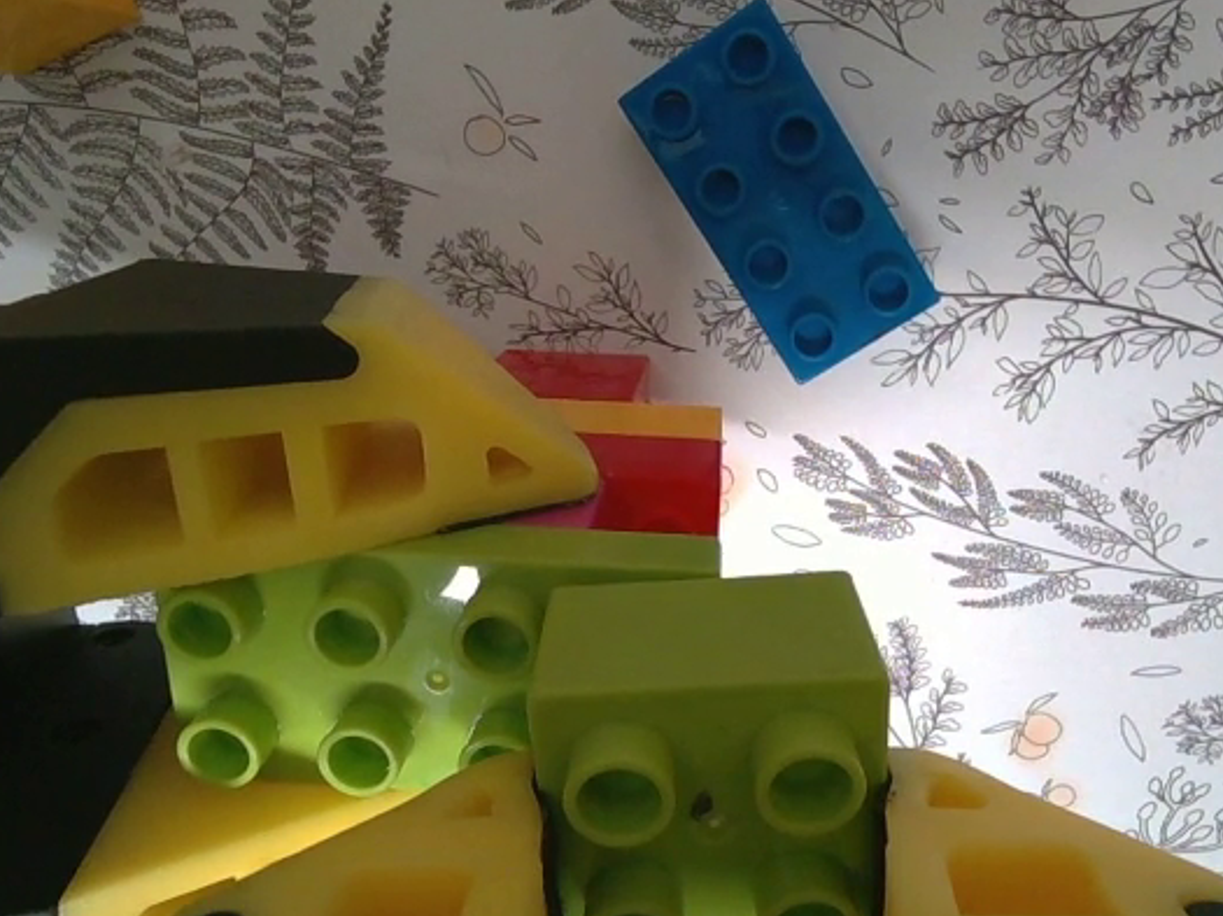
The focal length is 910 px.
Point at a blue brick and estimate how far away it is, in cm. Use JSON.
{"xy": [734, 124], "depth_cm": 16.4}
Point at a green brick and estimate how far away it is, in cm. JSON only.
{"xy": [709, 714], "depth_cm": 7.9}
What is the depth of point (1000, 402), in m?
0.195
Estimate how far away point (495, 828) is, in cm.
7.5
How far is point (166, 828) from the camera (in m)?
0.101
